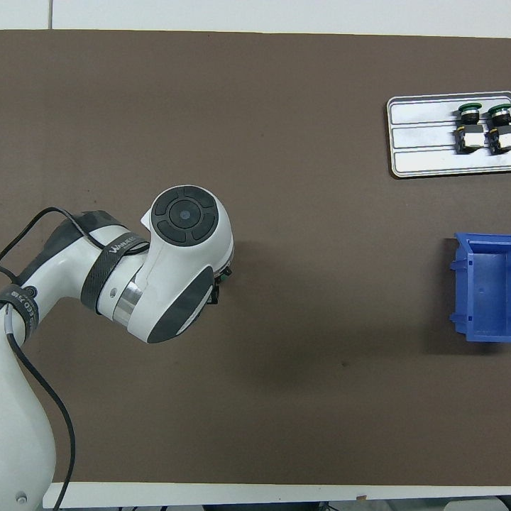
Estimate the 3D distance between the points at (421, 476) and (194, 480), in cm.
38.1
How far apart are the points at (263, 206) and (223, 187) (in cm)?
7.9
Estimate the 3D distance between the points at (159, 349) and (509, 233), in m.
0.64
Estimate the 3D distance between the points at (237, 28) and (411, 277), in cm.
54.9
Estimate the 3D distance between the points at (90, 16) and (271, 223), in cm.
50.5
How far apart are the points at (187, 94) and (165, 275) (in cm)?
49.0
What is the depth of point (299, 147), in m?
0.87
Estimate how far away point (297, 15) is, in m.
0.89
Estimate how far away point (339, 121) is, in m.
0.88
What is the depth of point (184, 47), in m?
0.88
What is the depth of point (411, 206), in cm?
86.2
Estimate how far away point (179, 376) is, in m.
0.83
